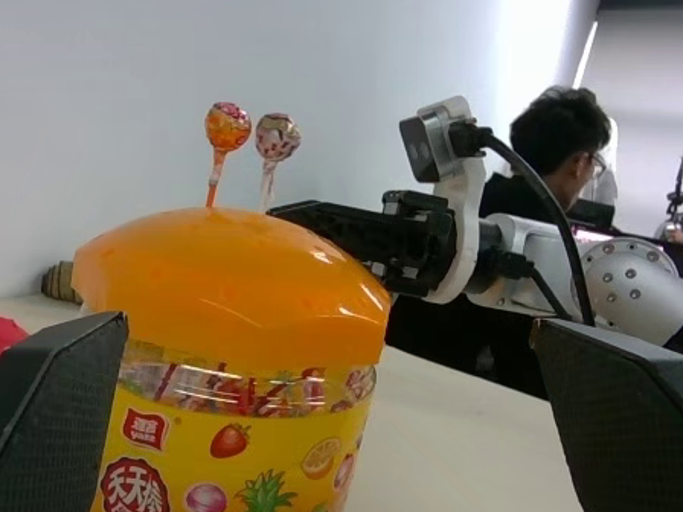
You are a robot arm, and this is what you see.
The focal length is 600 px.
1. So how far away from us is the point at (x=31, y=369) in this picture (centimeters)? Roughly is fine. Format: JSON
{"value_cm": 7}
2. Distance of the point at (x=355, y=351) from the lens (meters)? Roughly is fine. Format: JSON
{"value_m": 0.22}
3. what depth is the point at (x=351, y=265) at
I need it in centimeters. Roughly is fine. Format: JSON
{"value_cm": 23}
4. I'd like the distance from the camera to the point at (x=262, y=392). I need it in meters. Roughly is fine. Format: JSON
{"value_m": 0.21}
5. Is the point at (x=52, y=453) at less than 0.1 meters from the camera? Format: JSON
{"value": true}
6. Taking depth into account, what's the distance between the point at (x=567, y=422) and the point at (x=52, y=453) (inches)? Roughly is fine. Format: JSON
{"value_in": 3}
